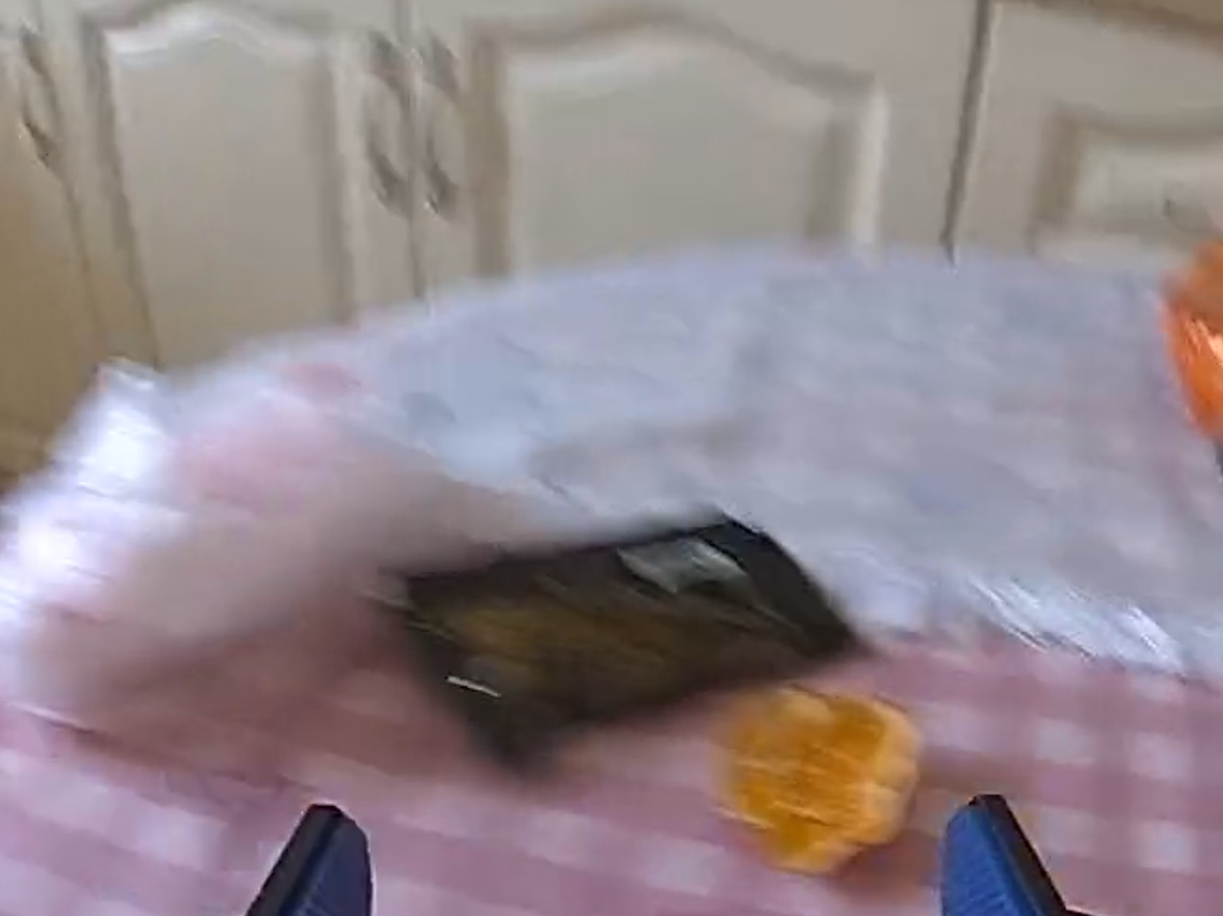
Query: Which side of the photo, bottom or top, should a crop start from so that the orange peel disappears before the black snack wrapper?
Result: bottom
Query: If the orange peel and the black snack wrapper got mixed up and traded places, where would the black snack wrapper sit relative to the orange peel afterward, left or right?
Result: right
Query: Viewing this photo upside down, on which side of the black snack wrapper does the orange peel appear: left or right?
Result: left
